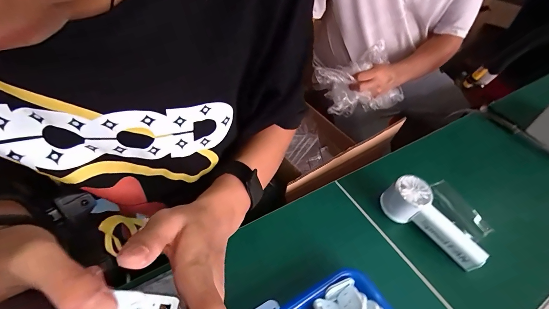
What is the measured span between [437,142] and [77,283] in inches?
35.95

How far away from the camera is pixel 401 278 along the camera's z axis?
0.416 meters

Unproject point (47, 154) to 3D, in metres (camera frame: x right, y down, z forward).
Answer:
(-0.195, 0.000, 0.236)

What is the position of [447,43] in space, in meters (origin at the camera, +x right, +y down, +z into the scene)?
(0.516, -0.333, 0.820)

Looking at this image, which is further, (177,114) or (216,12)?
(177,114)

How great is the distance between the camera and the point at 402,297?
1.368 feet

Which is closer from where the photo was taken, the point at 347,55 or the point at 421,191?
the point at 421,191

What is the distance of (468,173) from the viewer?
757 mm

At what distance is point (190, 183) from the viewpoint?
331 millimetres

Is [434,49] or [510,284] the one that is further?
[434,49]

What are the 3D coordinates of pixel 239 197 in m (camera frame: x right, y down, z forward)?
(-0.039, 0.048, 0.310)

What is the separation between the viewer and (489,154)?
0.676m

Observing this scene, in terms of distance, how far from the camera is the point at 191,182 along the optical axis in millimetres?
328

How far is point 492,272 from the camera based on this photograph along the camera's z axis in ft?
2.555

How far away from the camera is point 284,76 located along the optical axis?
283 mm

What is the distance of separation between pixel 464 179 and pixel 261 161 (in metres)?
0.686

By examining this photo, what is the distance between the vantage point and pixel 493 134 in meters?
0.647

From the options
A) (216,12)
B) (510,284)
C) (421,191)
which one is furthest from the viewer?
(510,284)

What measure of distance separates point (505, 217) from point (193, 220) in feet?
2.729

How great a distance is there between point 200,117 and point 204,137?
0.096 ft

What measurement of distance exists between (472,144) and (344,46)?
0.459 metres

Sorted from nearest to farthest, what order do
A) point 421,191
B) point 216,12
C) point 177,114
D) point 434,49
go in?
point 216,12 → point 177,114 → point 421,191 → point 434,49

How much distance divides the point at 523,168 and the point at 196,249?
73.8 centimetres
